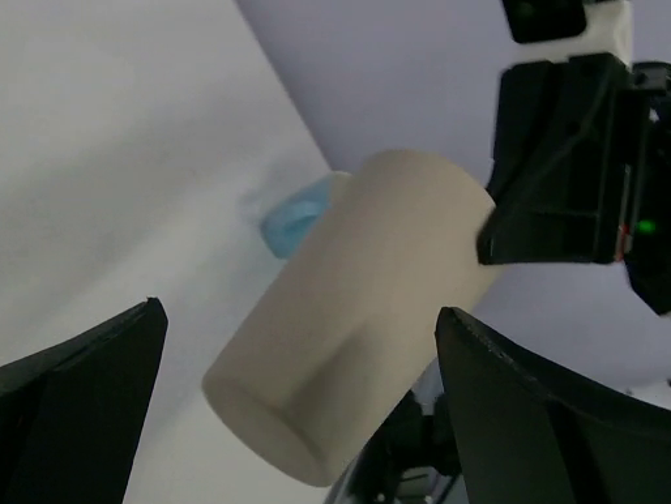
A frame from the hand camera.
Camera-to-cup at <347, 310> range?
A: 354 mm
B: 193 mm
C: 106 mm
B

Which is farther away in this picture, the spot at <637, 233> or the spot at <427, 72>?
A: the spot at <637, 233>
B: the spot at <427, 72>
B

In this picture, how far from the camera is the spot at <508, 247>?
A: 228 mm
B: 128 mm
A

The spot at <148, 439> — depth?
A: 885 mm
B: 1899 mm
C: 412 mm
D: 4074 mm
C

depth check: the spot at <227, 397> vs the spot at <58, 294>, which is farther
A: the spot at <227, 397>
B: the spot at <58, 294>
B

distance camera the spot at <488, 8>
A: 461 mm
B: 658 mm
B

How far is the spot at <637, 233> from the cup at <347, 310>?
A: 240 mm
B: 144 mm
A

